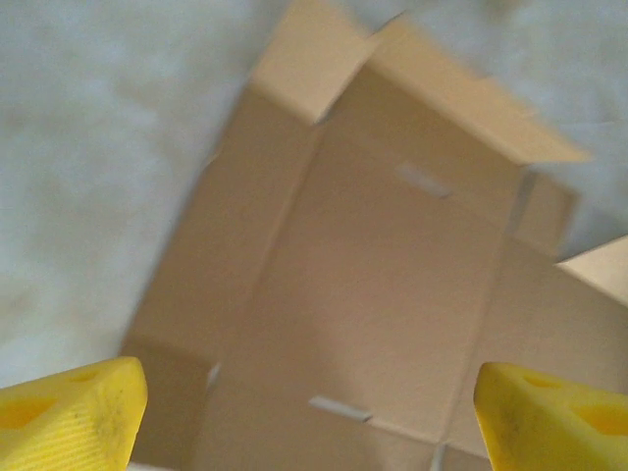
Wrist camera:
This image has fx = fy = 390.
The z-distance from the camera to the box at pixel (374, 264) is 23 cm.
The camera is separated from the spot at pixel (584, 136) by 30 cm.
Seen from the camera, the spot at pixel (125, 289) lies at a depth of 19 cm.
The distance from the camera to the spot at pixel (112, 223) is 19 cm.
